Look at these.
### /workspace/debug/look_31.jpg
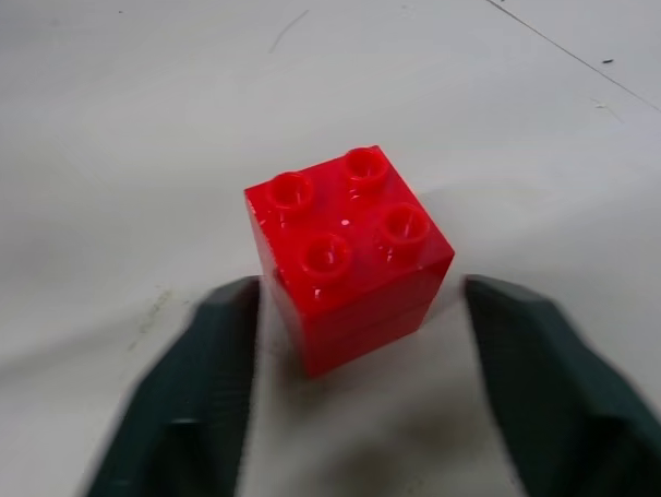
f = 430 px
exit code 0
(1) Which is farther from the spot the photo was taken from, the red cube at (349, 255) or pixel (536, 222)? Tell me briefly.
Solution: Pixel (536, 222).
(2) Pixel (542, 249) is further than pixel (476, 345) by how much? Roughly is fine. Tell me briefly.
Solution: My estimate is 22 mm.
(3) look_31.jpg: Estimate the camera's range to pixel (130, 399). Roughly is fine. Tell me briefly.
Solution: Roughly 65 mm.
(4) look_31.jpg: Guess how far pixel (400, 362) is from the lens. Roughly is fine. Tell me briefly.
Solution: 104 mm.
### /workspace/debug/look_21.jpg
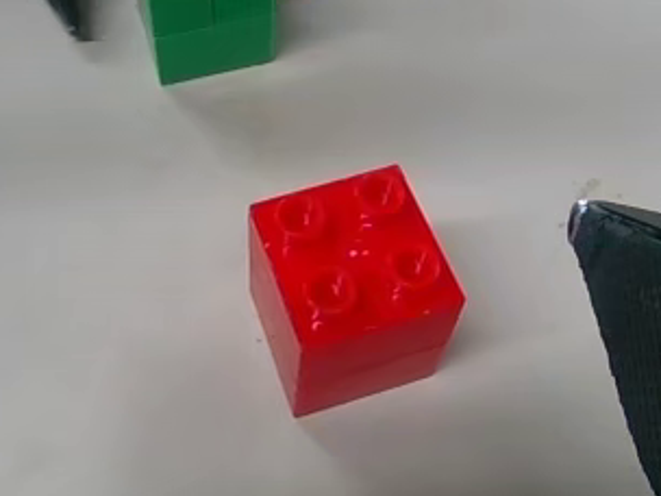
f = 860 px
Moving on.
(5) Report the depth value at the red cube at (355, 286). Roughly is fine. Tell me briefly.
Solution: I'd say 152 mm.
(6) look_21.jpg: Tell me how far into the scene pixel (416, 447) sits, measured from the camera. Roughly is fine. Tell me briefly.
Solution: Looks like 176 mm.
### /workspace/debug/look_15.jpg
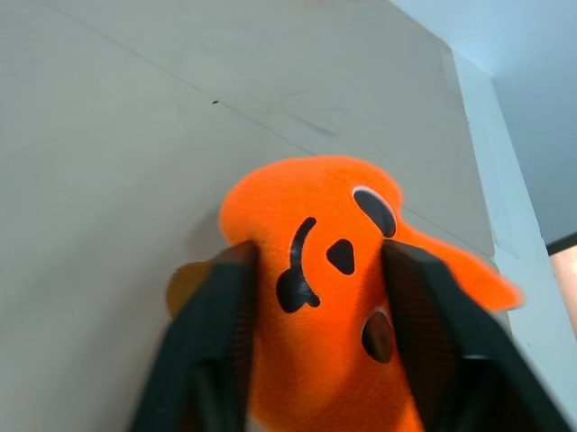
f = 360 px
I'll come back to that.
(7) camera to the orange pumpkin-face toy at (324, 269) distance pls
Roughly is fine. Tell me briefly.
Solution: Looks like 91 mm.
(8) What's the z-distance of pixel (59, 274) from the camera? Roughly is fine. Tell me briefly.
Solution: 124 mm from the camera.
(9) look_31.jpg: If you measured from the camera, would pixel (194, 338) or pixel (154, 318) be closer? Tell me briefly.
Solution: Pixel (194, 338) is closer.
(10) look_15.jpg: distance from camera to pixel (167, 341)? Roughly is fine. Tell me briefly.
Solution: Close to 63 mm.
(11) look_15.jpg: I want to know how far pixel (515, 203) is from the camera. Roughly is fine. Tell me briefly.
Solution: 380 mm, roughly.
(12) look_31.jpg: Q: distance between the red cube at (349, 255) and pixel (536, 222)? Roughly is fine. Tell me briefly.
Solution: I get 74 mm.
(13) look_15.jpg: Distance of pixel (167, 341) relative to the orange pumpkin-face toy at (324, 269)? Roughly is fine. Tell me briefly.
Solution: The distance is about 43 mm.
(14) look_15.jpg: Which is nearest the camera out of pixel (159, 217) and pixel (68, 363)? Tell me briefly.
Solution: Pixel (68, 363) is nearer.
